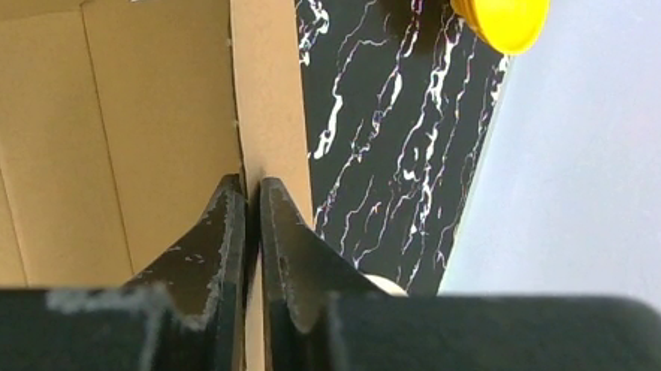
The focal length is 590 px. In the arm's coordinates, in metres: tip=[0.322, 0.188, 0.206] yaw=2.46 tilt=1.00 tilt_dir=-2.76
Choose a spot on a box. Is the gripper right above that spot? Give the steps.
Box: at (36, 145)
Where the gripper would land: (32, 138)
Offset right in the image ≈ 0.002 m
Offset up in the image ≈ -0.005 m
Image right, in the arm's axes = (cos(yaw), sin(yaw)) = (cos(2.46), sin(2.46)) = (-0.777, 0.630)
Image up, in the arm's axes = (-sin(yaw), cos(yaw)) = (-0.630, -0.777)
Move = offset right * image right + offset up * image up = 0.002 * (-0.777, 0.630) + (-0.005) * (-0.630, -0.777) = (0.002, 0.005) m
New position = tip + move = (0.322, 0.188) + (0.002, 0.005) = (0.324, 0.193) m
Length of the move = sqrt(0.002^2 + 0.005^2) = 0.005 m
Lined up (within 0.02 m)? 0.005 < 0.02, so yes
